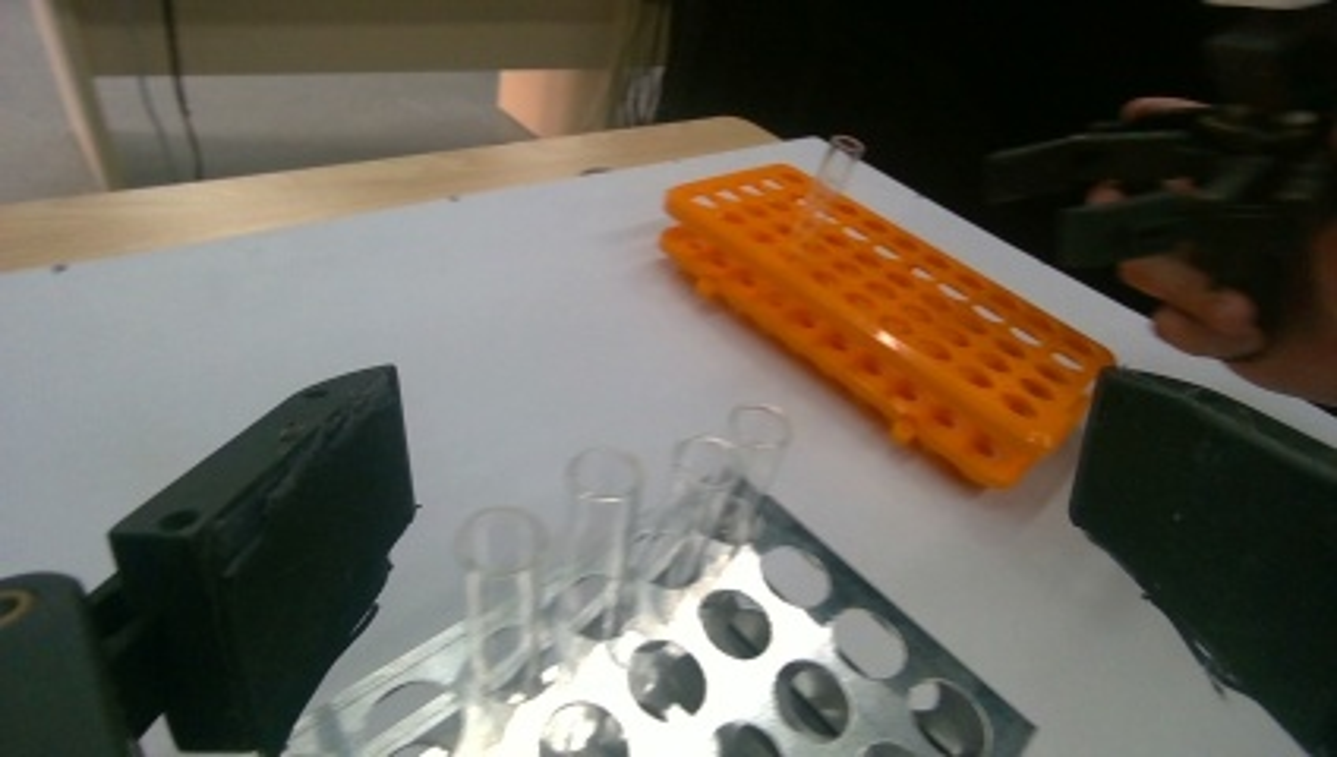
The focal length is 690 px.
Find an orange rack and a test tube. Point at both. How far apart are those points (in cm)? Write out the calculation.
Orange rack: pixel (966, 367), depth ≈ 32.5 cm
Test tube: pixel (764, 458), depth ≈ 16.3 cm
Difference across the image ≈ 12.2 cm
Depth difference = 32.5 − 16.3 = 16.2 cm
Distance = √(difference across the image² + depth difference²) = √(12.2² + 16.2²) = 20.3 cm
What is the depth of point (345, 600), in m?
0.076
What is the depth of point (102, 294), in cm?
30.6
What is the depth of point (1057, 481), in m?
0.352
